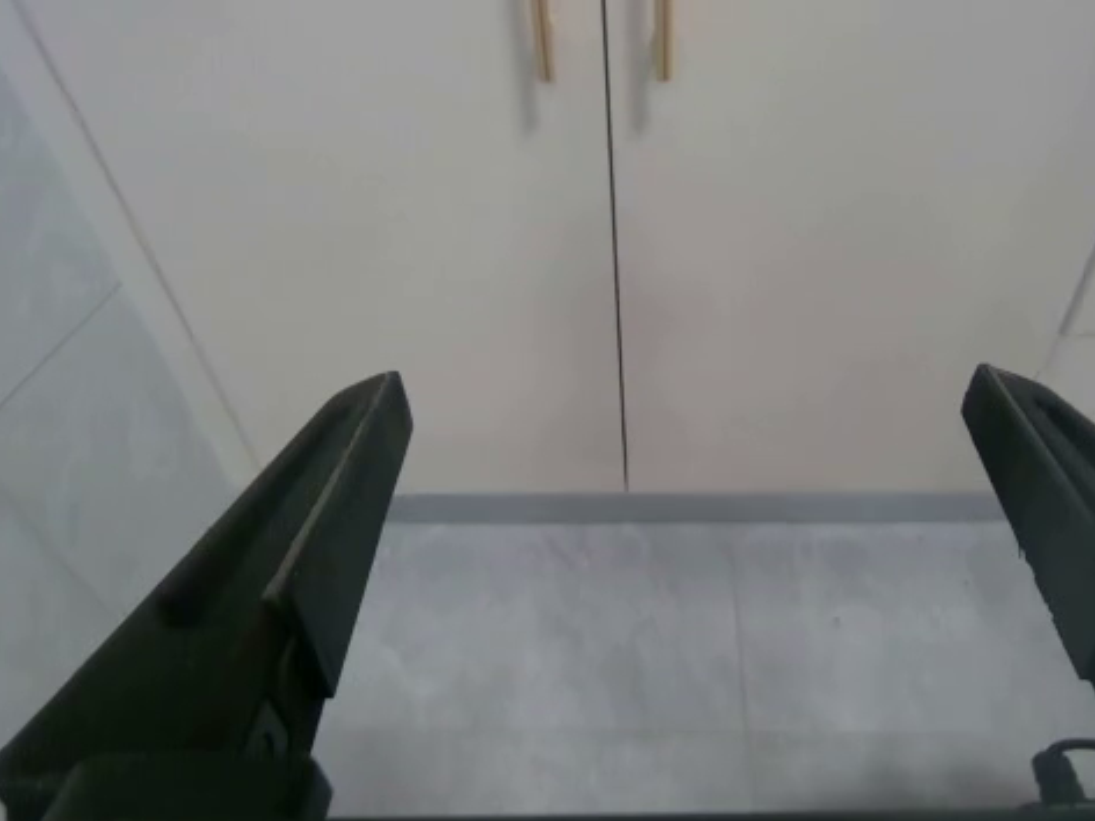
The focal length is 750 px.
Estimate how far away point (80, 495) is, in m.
0.62
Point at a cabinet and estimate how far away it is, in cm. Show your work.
Pixel: (871, 209)
Opposite edges: (147, 245), (1093, 245)
Size in pixels = 1093 - 147 = 946 px
Physical size ≈ 81.3 cm
Depth = focal length · physical size / size in pixels = 750 · 81.3 / 946 = 64.5 cm
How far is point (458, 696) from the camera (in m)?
0.81
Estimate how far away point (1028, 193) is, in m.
0.60
